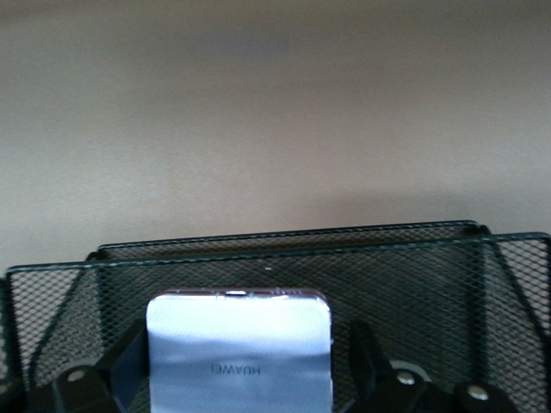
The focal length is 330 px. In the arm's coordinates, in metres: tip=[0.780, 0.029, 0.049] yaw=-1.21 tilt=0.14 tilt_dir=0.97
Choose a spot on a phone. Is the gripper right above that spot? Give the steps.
Phone: at (234, 350)
Going straight down, the gripper lands at: (255, 329)
Gap right in the picture ≈ -0.003 m
Gap up in the picture ≈ 0.003 m
Picture right, in the arm's axes = (cos(yaw), sin(yaw)) = (cos(-1.21), sin(-1.21)) = (0.353, -0.936)
Picture up, in the arm's axes = (-sin(yaw), cos(yaw)) = (0.936, 0.353)
Move = gap right × picture right + gap up × picture up = -0.003 × (0.353, -0.936) + 0.003 × (0.936, 0.353) = (0.002, 0.004) m
Target = tip + move = (0.780, 0.029) + (0.002, 0.004) = (0.782, 0.033) m
Length of the move = √(0.002² + 0.004²) = 0.004 m
Lined up (within 0.02 m)? 0.004 < 0.02, so yes
